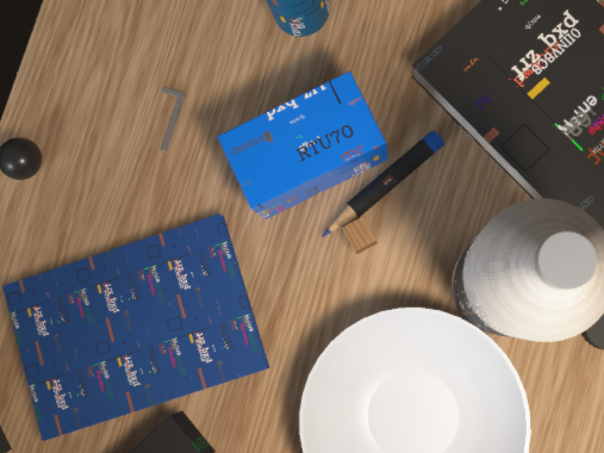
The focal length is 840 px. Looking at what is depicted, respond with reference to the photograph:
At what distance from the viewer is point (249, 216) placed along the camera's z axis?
0.775 meters

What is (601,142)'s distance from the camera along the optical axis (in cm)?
70.8

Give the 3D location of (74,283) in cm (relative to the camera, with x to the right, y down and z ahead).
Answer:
(-20.8, 5.2, 77.4)

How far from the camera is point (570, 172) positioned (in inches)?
27.89

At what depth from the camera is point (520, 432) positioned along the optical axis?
682 millimetres

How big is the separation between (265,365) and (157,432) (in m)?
0.107

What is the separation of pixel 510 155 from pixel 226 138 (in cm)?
24.3

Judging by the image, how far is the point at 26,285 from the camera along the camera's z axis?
780 millimetres

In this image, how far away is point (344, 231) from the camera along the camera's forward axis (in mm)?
732

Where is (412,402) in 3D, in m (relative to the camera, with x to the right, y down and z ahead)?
(0.097, 0.154, 0.734)

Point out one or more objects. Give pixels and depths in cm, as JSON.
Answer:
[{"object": "bottle", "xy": [536, 273], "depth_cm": 44.9}, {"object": "hex key", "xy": [174, 115], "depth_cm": 78.9}, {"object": "marker", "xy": [387, 180], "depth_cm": 74.5}]

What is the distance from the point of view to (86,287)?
30.41 inches

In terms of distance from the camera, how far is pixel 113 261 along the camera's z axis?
2.532 feet

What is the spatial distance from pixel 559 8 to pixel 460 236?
0.217 m
